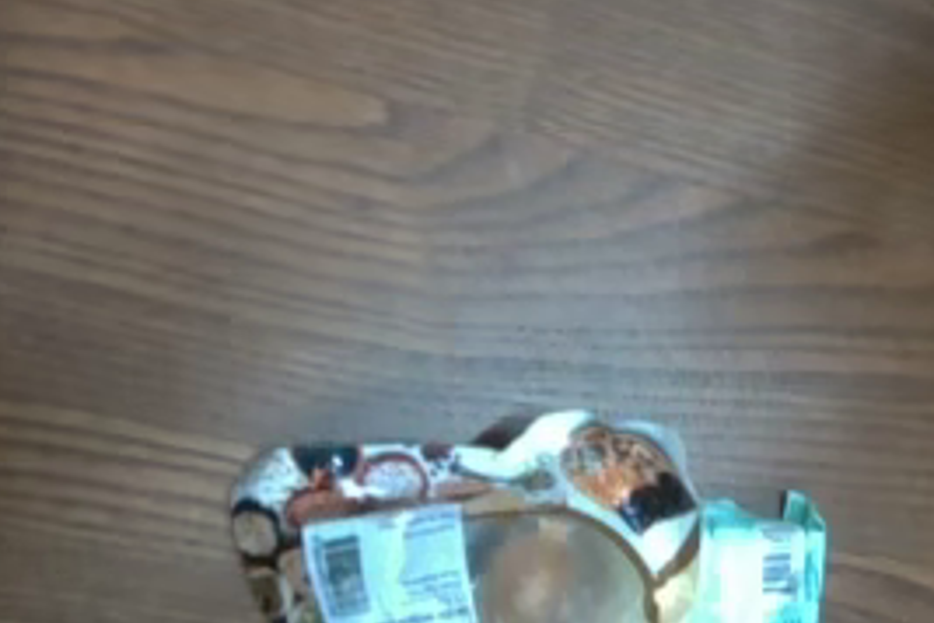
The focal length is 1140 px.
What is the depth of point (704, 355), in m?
0.406
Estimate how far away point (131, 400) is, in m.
0.357
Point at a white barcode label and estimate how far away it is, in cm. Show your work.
Position in the image: (393, 582)
Edge pixels: (313, 590), (466, 567)
Size in pixels = √((466 - 313)² + (590 - 567)²) = 155 px
True size ≈ 4.8 cm
Distance from the camera = focal length × true size / size in pixels = 1140 × 4.8 / 155 = 35.3 cm
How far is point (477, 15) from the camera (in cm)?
39.5
